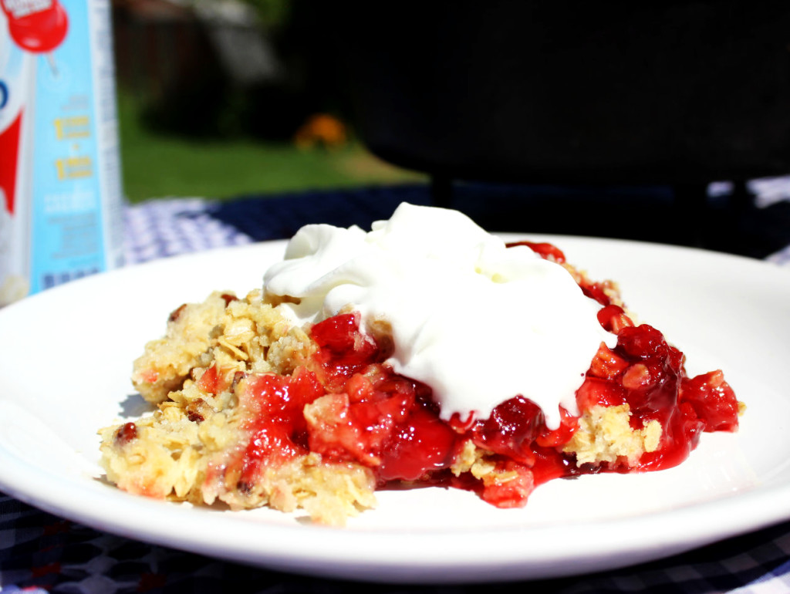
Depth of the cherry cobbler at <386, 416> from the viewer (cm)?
27.4 centimeters.
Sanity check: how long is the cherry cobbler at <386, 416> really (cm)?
14.3 centimeters.
